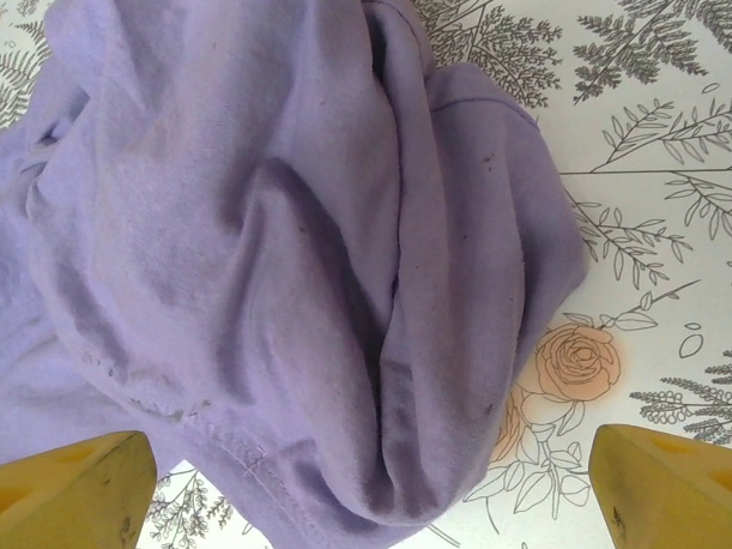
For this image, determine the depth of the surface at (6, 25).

32.0 centimetres.

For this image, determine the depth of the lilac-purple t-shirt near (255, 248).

15.9 centimetres.

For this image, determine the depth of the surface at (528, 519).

15.7 centimetres.

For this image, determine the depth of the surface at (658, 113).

15.8 centimetres.

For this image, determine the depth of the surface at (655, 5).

16.3 centimetres.

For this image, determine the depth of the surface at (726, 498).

6.3 centimetres.

